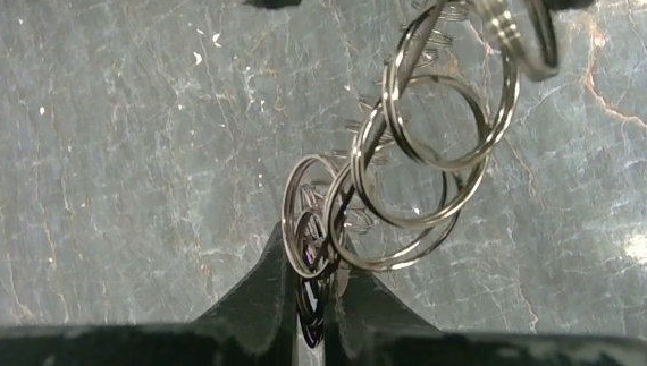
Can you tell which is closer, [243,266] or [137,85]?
[243,266]

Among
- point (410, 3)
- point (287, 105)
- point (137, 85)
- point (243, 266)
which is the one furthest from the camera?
point (137, 85)

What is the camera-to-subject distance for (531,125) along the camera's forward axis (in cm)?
32.5

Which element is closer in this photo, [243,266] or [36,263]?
[243,266]

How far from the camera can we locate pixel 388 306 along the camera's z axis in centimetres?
8.6

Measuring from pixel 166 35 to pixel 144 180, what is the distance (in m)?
0.134

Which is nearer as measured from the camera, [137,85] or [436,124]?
[436,124]

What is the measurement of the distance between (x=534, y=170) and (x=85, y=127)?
407mm

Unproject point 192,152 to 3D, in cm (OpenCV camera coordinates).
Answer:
(-11.6, -2.7, 43.2)

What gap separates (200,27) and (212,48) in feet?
0.073

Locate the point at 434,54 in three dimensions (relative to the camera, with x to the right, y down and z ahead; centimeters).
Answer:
(7.7, -9.0, 34.2)

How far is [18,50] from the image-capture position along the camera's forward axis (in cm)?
50.7

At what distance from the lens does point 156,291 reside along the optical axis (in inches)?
18.14

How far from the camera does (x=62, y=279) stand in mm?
509

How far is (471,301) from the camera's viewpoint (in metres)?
0.350

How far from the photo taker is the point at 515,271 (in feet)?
1.105

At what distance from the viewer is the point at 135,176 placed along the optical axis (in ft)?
1.507

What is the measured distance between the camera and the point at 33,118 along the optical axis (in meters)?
0.507

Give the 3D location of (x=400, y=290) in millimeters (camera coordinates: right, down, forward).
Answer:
(57, 80, 370)

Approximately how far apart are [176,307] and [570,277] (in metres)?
0.328

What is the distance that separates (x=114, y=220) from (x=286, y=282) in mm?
425

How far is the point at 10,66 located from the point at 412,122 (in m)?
0.437

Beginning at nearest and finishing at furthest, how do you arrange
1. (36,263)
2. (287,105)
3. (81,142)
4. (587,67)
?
(587,67)
(287,105)
(81,142)
(36,263)
